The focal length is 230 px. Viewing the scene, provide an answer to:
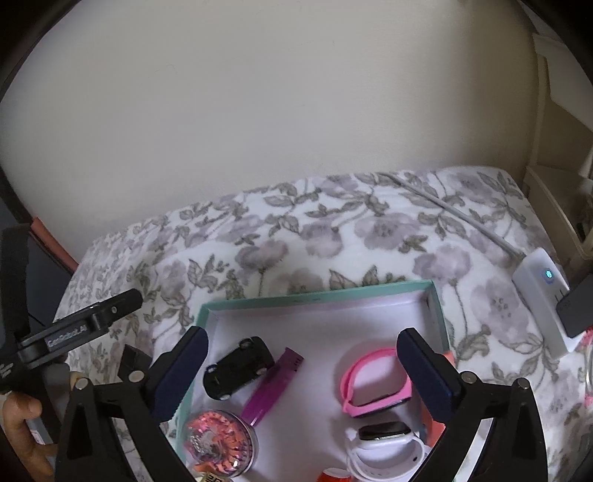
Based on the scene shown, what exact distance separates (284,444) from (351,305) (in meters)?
0.143

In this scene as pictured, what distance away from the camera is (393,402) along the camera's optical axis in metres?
0.132

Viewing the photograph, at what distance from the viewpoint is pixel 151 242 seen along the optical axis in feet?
1.374

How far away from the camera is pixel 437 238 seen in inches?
8.89

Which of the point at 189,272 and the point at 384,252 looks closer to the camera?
the point at 384,252

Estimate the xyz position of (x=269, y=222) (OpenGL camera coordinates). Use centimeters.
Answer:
(-4.5, 5.7, -32.6)

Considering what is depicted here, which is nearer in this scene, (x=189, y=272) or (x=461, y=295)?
(x=461, y=295)

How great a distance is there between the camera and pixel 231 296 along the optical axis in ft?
0.865

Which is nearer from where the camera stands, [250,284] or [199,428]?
[199,428]

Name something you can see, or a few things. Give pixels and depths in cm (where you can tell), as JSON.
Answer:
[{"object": "grey cable", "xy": [464, 217]}, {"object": "white power hub", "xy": [543, 304]}, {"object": "purple strip", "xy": [274, 386], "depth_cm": 17.7}, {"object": "black toy car", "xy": [237, 367], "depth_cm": 18.1}, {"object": "white smartwatch", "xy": [386, 441], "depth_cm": 10.7}, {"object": "pink watch band", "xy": [371, 386]}]

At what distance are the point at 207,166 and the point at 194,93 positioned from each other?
147mm

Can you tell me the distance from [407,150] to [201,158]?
0.367 m

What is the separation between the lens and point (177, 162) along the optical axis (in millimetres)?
385

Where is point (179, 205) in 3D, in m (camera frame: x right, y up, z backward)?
(-0.283, 0.129, -0.469)

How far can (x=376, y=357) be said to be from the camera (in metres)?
0.166

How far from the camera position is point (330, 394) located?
0.168 meters

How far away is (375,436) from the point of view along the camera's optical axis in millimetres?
112

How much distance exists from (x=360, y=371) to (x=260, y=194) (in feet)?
1.034
